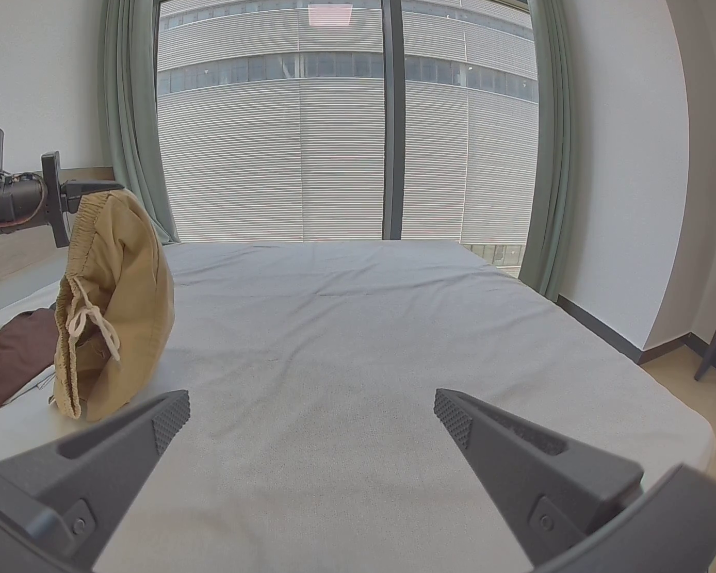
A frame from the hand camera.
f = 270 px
(1) From the camera's point of view, is the spot at pixel (115,141) or the spot at pixel (432,35) farther away?
Solution: spot at pixel (432,35)
(2) From the camera's point of view, is the spot at pixel (271,293) or the spot at pixel (301,149) farther away?
Solution: spot at pixel (301,149)
(3) From the camera's point of view, is the spot at pixel (448,253) or the spot at pixel (256,490) farther away?
Solution: spot at pixel (448,253)
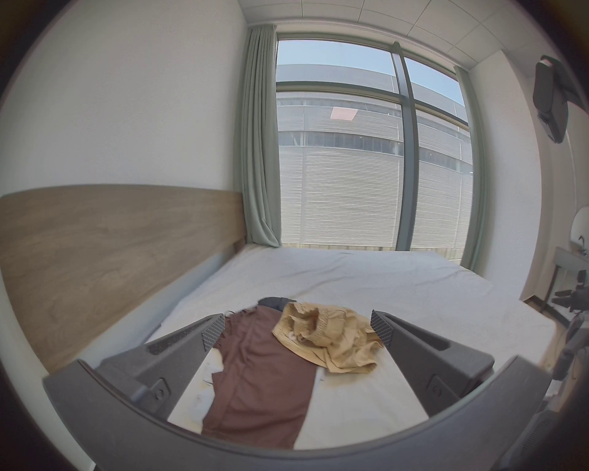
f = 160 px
(4) From the camera's point of view, is the spot at pixel (200,207) or the spot at pixel (167,327) farther away?
Solution: spot at pixel (200,207)
(5) From the camera's point of view, is the spot at pixel (213,247) or the spot at pixel (390,108) farther away?
Solution: spot at pixel (390,108)
(6) From the camera's point of view, is the spot at pixel (235,236) or the spot at pixel (326,170) farther away?
Solution: spot at pixel (326,170)
